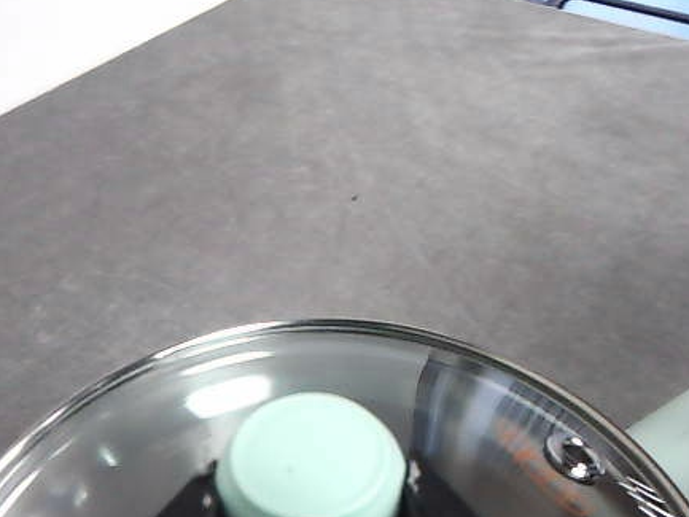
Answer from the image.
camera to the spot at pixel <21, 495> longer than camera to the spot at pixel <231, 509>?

yes

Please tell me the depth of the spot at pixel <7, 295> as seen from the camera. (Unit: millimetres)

418

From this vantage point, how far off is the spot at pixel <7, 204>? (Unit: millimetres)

486

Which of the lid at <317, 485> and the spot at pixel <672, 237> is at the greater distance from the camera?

spot at pixel <672, 237>

